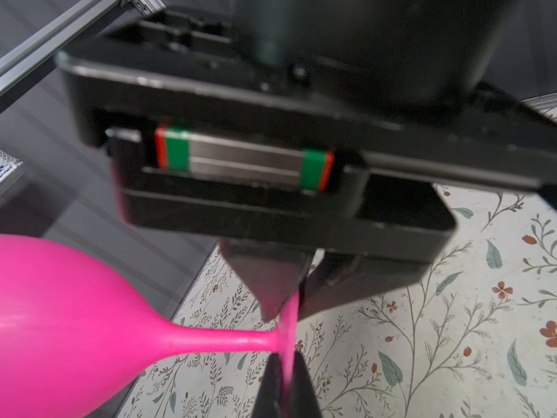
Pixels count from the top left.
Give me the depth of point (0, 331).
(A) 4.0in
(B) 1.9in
A
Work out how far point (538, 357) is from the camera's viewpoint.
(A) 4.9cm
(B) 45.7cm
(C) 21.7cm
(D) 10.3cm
C
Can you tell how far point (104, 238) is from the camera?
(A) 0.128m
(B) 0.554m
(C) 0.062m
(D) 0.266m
B
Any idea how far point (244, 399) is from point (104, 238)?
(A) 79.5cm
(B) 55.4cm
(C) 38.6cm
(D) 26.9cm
C
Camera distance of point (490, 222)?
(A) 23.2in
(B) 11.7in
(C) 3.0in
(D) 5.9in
B
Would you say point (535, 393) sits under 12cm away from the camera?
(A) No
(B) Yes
A
